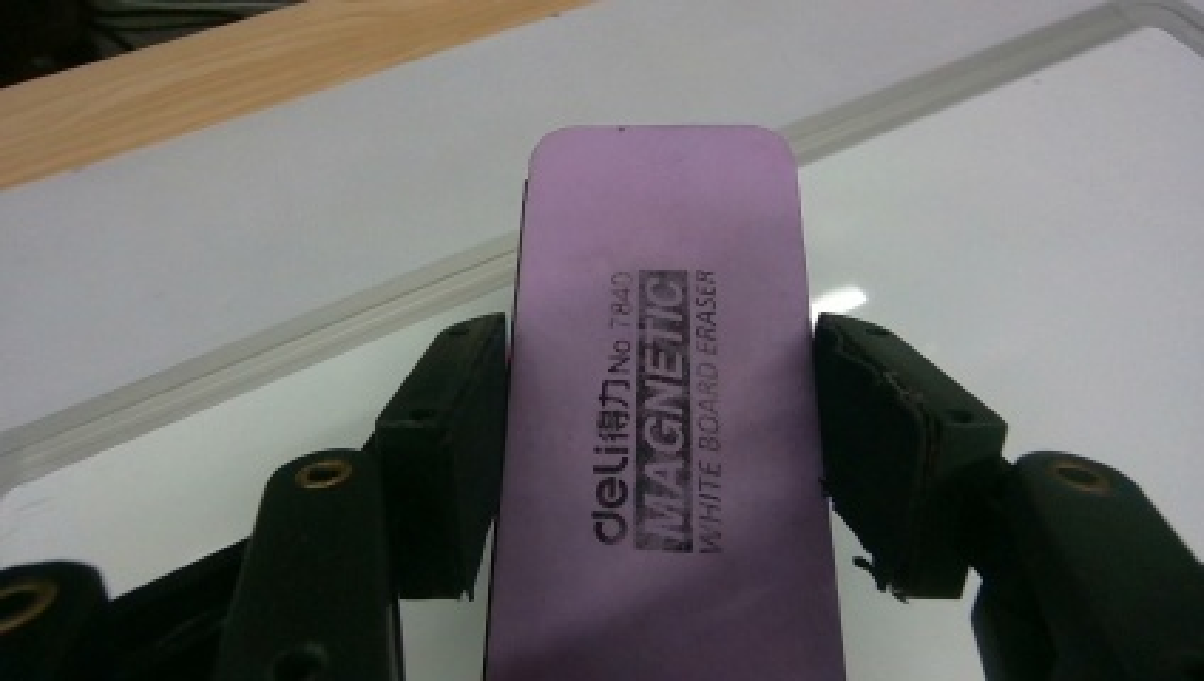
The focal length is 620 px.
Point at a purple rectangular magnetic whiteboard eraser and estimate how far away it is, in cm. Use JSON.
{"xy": [665, 574], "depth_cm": 7.9}
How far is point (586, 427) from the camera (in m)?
0.087
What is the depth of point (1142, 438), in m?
0.164
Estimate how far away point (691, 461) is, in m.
0.085
